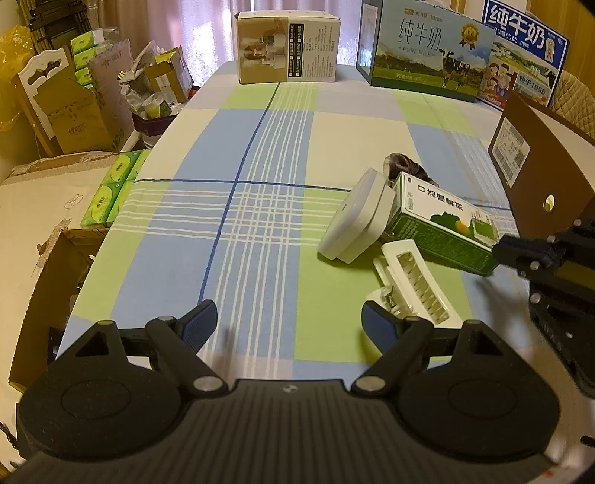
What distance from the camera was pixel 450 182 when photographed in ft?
0.98

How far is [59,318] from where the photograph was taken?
1.275ft

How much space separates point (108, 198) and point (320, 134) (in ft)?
1.61

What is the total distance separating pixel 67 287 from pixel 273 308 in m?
0.51

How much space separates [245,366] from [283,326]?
4.0 centimetres

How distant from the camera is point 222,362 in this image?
0.561 feet

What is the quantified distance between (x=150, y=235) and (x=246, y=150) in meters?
0.15

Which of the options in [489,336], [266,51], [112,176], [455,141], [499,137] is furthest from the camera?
[112,176]

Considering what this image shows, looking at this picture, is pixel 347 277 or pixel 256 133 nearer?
pixel 347 277

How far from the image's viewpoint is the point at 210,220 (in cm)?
25.2

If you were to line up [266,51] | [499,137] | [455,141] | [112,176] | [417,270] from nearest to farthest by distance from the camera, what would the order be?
[417,270], [499,137], [455,141], [266,51], [112,176]

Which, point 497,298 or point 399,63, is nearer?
point 497,298

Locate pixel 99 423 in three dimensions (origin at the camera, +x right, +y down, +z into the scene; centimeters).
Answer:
(-4.0, 3.9, 3.8)

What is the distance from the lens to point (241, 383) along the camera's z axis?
0.06m

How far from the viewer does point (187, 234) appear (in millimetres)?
241

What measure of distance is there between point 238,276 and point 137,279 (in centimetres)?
8.9

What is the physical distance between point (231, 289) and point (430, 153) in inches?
12.19

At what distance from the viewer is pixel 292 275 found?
21.7cm

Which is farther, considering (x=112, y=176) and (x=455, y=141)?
(x=112, y=176)

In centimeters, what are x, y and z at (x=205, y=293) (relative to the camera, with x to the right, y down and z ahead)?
(-6.5, 4.4, 20.4)

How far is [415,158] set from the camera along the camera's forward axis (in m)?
0.32

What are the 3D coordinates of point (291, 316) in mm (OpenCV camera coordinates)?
(1, 57, 195)

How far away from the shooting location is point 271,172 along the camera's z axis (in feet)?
0.97
